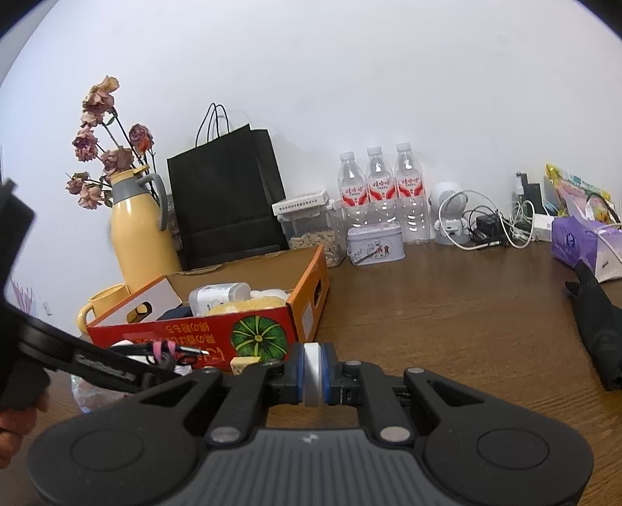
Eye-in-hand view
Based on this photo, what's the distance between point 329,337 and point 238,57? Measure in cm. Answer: 71 centimeters
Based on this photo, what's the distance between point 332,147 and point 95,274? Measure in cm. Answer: 104 centimeters
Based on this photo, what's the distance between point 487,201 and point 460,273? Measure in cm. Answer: 29 centimeters
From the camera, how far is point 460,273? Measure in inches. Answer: 16 inches
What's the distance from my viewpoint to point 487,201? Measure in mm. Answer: 566 millimeters
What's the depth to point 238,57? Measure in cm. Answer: 56 centimeters
